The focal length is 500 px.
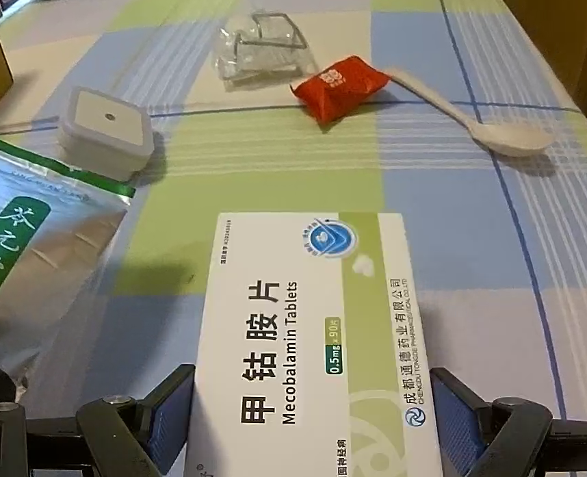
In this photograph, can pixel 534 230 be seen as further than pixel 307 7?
No

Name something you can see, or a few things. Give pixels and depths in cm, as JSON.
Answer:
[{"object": "pouch", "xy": [13, 260], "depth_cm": 17.4}]

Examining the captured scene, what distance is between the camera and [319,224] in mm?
172

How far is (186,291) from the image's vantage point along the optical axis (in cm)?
26.1

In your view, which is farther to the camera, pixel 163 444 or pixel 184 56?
pixel 184 56

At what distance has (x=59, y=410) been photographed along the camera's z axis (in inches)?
8.52

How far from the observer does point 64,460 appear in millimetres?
79

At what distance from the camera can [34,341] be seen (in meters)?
0.176

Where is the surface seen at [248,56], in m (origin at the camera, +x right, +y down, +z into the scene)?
(-0.036, -0.143, 0.386)

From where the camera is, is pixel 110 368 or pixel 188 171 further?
pixel 188 171

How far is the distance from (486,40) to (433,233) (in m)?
0.258

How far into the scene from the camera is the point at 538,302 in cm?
23.7

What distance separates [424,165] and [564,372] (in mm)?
158

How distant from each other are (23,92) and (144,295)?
12.42 inches

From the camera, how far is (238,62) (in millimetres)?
390

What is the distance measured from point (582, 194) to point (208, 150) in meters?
0.249

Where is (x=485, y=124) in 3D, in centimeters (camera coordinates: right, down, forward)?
(13.6, -8.2, 34.2)

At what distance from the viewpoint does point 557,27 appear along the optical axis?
29.12 inches
